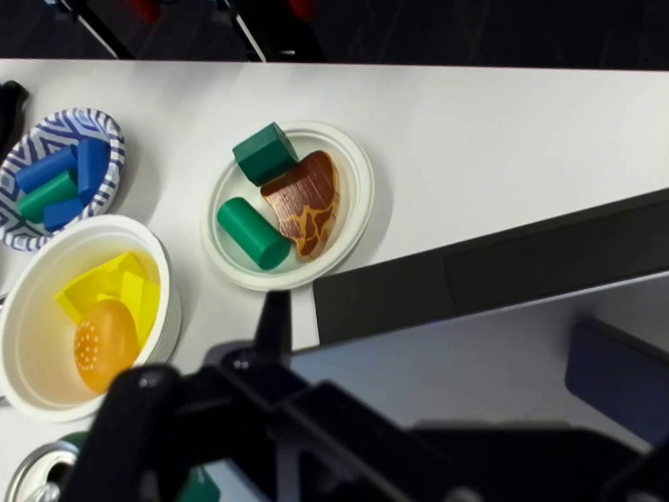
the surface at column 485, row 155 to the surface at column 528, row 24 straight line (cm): 105.5
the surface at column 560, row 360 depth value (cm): 15.3
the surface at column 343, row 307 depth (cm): 36.5
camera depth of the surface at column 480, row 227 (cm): 36.4
